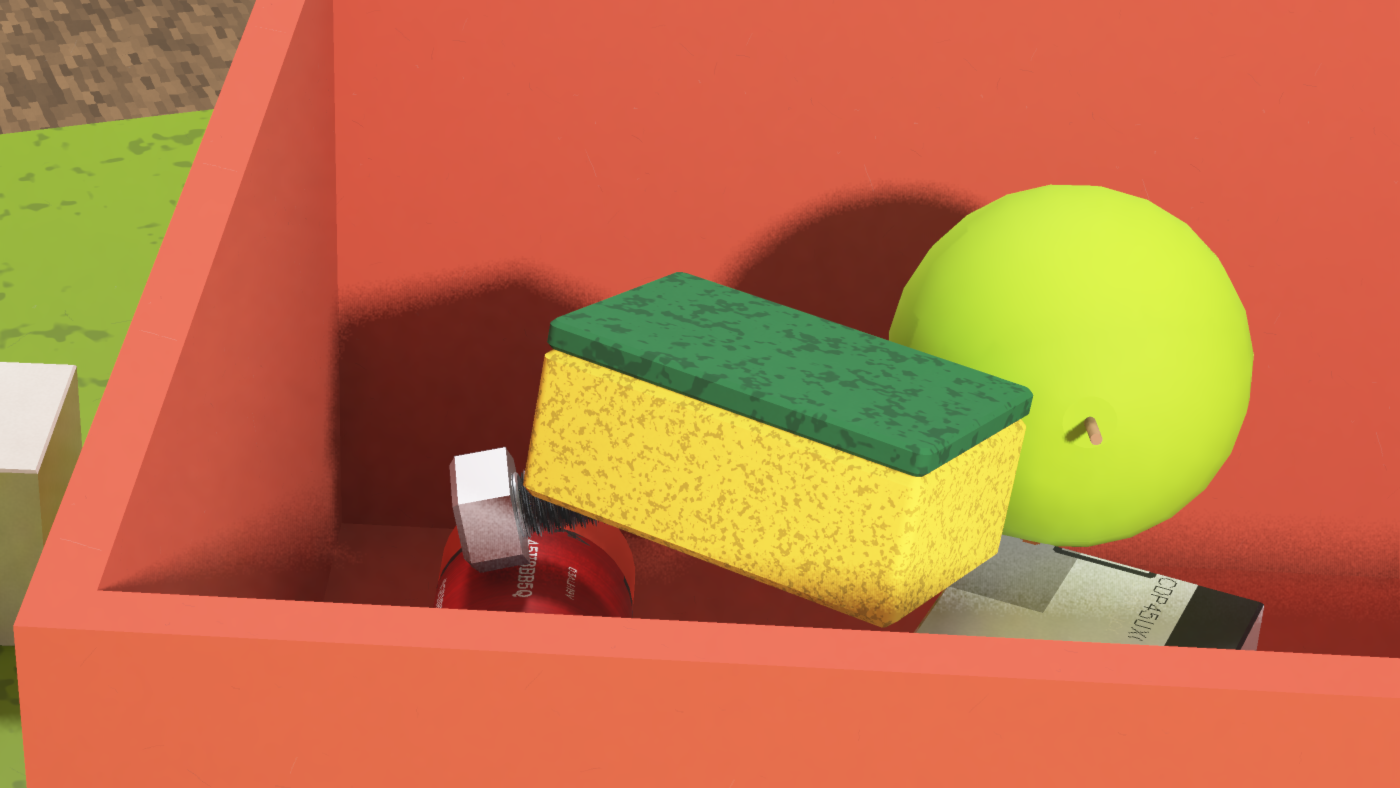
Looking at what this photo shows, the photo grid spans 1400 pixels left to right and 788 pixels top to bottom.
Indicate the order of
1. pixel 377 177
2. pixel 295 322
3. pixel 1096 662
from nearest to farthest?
pixel 1096 662, pixel 295 322, pixel 377 177

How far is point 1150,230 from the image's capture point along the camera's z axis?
2.072 feet

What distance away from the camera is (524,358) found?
0.764 metres

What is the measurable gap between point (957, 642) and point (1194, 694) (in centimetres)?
3.7

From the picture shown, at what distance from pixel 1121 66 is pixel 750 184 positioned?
0.309ft

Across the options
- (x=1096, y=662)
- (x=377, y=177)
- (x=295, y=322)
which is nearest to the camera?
(x=1096, y=662)

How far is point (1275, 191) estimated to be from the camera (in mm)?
735

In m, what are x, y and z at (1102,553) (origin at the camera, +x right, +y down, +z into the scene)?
(0.105, 0.042, 0.789)

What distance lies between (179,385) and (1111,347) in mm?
197

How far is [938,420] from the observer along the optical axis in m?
0.589

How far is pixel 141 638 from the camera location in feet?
1.499

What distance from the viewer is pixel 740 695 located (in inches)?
18.09

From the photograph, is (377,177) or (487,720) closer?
(487,720)

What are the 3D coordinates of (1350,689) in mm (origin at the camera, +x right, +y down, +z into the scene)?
(99, 45, 458)

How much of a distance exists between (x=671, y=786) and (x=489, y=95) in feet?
0.967

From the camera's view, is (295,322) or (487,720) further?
(295,322)

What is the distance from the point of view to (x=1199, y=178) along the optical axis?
2.408 feet

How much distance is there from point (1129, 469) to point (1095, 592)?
28 mm

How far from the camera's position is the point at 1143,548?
0.788m

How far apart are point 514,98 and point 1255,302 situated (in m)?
0.191

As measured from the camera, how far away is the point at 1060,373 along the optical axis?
61.9cm

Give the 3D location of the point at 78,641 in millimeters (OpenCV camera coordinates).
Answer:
(-94, 38, 457)
